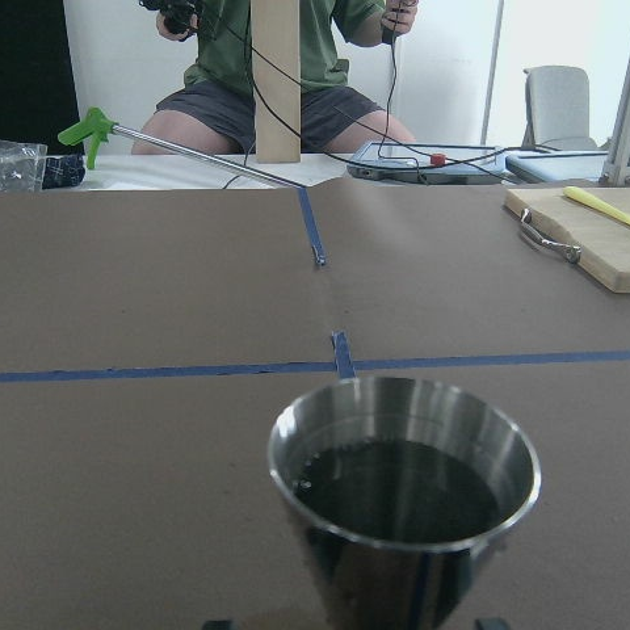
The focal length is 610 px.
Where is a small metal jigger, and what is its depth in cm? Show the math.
Pixel: (397, 572)
Opposite edges: (299, 540), (533, 447)
Size in pixels = √((533 − 299)² + (540 − 447)²) = 252 px
Real size ≈ 4.6 cm
Distance from the camera = focal length × real size ÷ size in pixels = 610 × 4.6 ÷ 252 = 11.1 cm
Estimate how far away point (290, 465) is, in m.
0.121
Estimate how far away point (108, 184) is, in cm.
113.1
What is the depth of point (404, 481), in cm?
13.2
